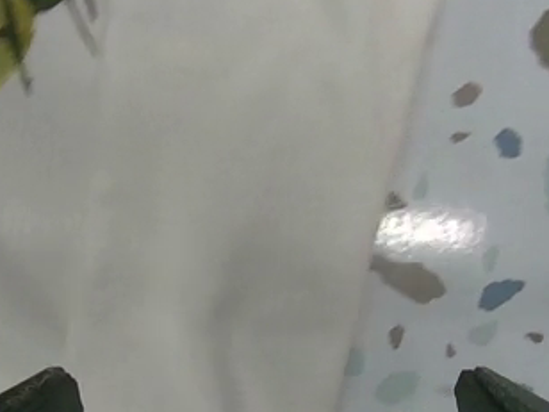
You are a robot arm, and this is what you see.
Q1. What's the z-distance of the surface at (143, 223) from the camera in inches? Use a full sentence.
A1. The range from the camera to the surface at (143, 223) is 8.6 inches.

Q2. Taking depth into account, what's the distance between the surface at (125, 129) and the surface at (352, 354) in inches? Use a full sentence.
A2. Between the surface at (125, 129) and the surface at (352, 354), the distance is 4.0 inches.

Q3. Camera distance of the surface at (125, 129) in inches? Use a full sentence.
A3. Relative to the camera, the surface at (125, 129) sits at a depth of 8.3 inches.

Q4. Estimate the distance from the camera to the surface at (325, 280). Use inches. Use a full sentence.
A4. Measured from the camera, the surface at (325, 280) is 8.9 inches away.

Q5. How much distance separates the camera from the surface at (45, 52) in inches? Use a full sentence.
A5. The z-distance from the camera to the surface at (45, 52) is 8.1 inches.

Q6. What distance separates the surface at (387, 389) from the surface at (143, 223) in inches? Use a full sentence.
A6. The segment joining the surface at (387, 389) and the surface at (143, 223) has a length of 3.9 inches.

